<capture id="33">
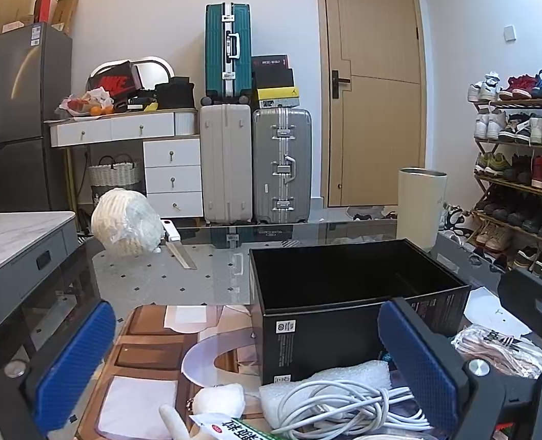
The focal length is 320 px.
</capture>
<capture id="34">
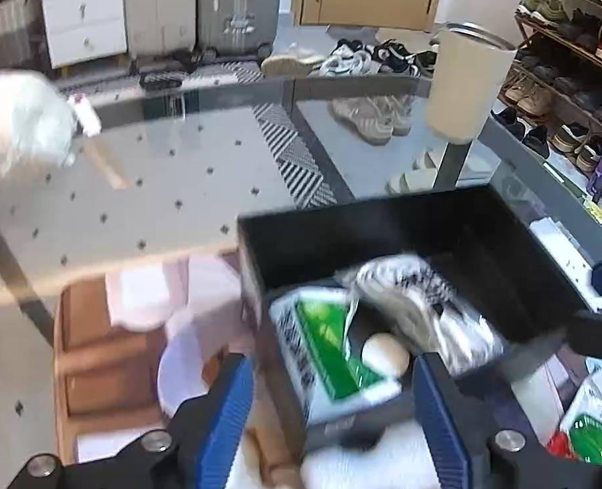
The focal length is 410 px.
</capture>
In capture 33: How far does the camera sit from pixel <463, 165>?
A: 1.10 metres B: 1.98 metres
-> B: 1.98 metres
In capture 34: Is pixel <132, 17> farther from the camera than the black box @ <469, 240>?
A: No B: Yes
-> B: Yes
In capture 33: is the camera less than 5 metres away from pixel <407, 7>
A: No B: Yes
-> B: Yes
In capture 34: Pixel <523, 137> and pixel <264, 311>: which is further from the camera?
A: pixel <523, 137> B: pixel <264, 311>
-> A: pixel <523, 137>
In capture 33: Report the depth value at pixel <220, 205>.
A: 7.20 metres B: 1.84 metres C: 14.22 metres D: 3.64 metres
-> B: 1.84 metres
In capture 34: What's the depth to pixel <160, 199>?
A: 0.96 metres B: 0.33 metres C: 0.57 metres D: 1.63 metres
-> B: 0.33 metres
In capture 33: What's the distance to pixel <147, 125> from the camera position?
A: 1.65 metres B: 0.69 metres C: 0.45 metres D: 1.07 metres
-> A: 1.65 metres
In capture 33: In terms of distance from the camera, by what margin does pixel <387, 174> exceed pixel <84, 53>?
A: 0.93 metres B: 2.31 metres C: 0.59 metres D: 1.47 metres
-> C: 0.59 metres
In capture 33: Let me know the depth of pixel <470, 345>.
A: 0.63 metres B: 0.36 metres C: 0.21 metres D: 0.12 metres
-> C: 0.21 metres
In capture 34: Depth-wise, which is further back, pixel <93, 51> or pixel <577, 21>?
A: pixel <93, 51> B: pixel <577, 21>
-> A: pixel <93, 51>
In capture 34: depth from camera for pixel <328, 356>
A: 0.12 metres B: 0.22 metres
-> B: 0.22 metres
